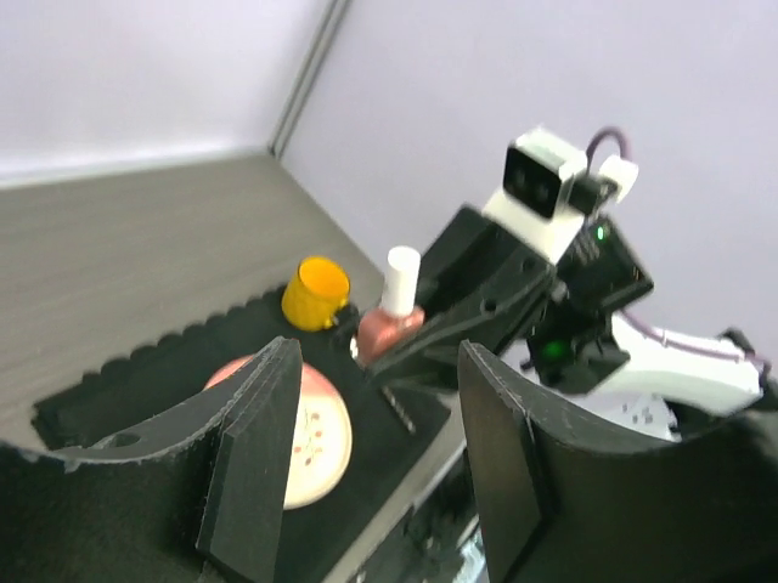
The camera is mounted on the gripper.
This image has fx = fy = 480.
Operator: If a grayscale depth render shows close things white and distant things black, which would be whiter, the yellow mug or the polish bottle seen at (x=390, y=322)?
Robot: the polish bottle
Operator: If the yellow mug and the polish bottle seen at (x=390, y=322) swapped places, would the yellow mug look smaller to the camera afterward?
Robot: no
